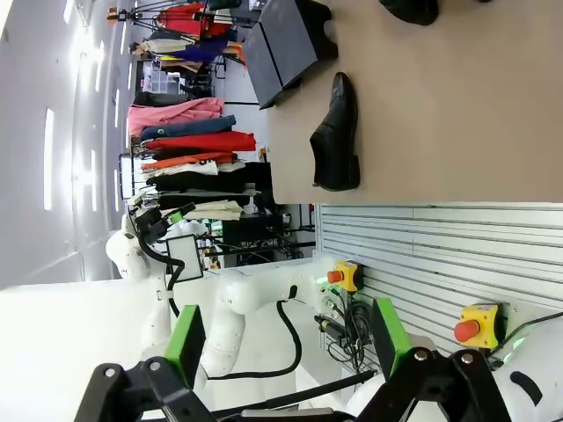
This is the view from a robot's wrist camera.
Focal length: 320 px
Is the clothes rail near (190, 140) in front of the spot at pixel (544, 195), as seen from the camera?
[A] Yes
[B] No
B
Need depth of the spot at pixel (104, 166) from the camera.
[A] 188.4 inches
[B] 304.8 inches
A
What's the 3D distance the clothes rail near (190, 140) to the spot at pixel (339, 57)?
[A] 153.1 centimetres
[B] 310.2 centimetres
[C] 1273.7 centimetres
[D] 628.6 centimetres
A
